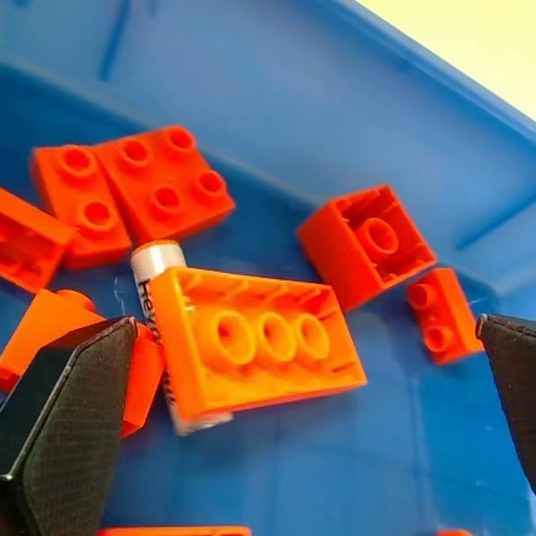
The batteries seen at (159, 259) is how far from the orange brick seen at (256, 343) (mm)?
32
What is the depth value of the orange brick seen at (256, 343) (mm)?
117
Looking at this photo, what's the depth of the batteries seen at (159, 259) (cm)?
12.5
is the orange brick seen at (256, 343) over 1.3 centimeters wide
yes
